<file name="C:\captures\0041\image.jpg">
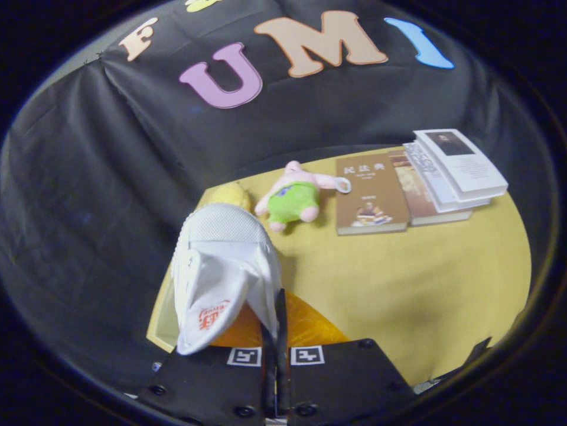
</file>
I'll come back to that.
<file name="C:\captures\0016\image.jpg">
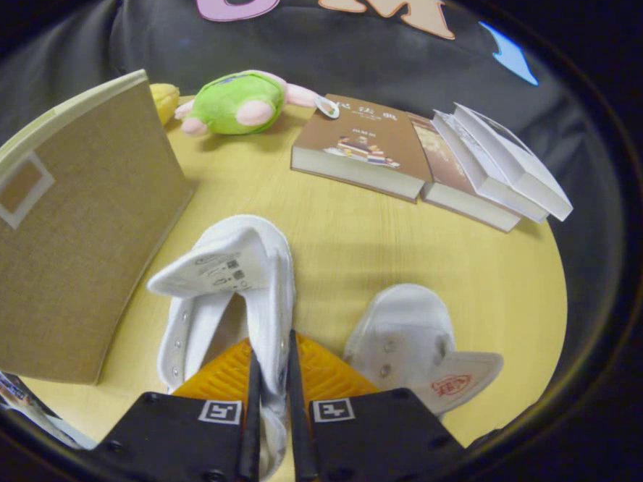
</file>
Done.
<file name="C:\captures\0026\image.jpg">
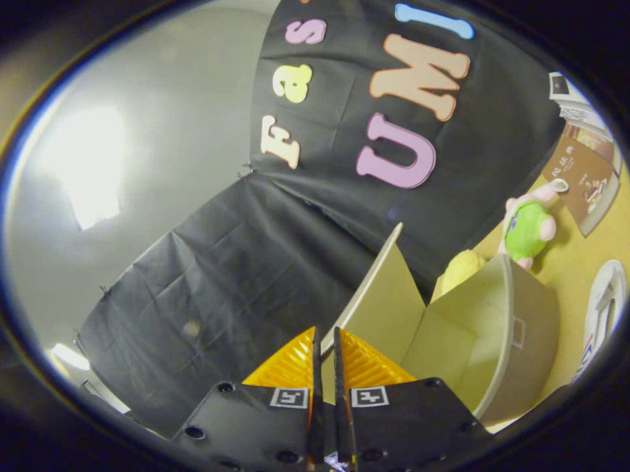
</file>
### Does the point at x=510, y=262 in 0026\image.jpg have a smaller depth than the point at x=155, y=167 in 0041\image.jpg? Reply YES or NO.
YES

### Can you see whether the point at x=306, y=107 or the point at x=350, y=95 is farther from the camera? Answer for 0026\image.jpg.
the point at x=306, y=107

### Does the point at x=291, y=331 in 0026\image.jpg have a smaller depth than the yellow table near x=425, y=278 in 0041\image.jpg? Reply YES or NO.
NO

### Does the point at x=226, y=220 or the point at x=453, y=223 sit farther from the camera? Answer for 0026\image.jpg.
the point at x=226, y=220

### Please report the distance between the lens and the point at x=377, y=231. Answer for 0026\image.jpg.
110.7 cm

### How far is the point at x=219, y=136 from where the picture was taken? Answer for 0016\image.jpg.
30.6 cm

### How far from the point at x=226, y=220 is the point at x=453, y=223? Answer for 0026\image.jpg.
121.6 cm

